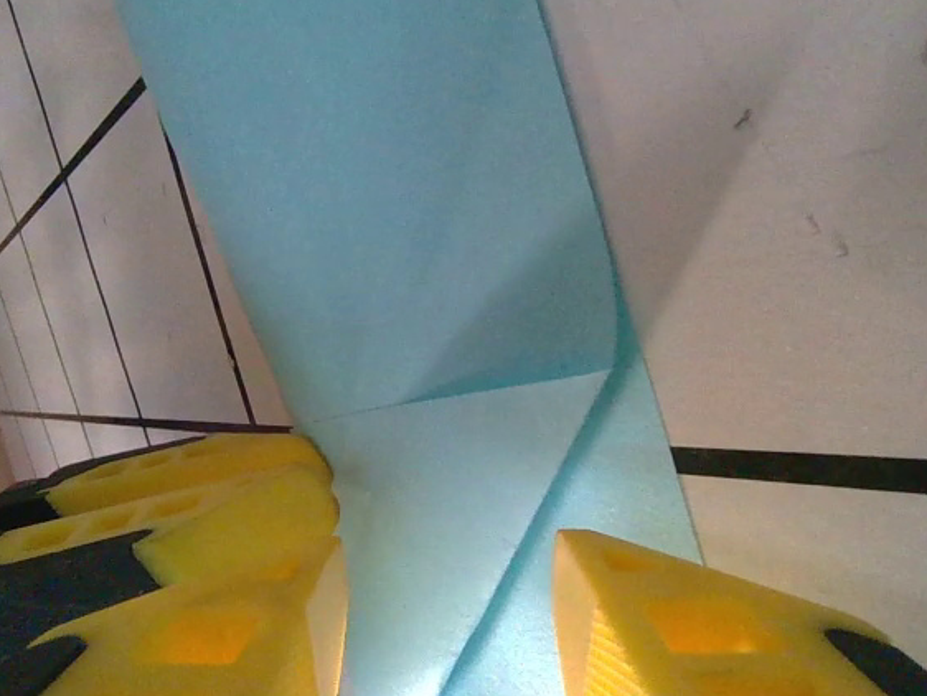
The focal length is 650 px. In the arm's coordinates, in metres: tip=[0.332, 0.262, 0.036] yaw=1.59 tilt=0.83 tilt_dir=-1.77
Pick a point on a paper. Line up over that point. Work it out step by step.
Paper: pixel (368, 205)
Where the gripper would land: (546, 503)
Error right in the image ~ -0.041 m
Error up in the image ~ 0.046 m
Image right, in the arm's axes = (cos(yaw), sin(yaw)) = (cos(1.59), sin(1.59)) = (-0.019, 1.000)
Image up, in the arm's axes = (-sin(yaw), cos(yaw)) = (-1.000, -0.019)
Move = error right * image right + error up * image up = -0.041 * (-0.019, 1.000) + 0.046 * (-1.000, -0.019) = (-0.045, -0.042) m
New position = tip + move = (0.332, 0.262) + (-0.045, -0.042) = (0.287, 0.220) m
Distance to move = sqrt((-0.045)**2 + (-0.042)**2) = 0.062 m
Lined up already (within 0.02 m)? 0.062 >= 0.02, so no
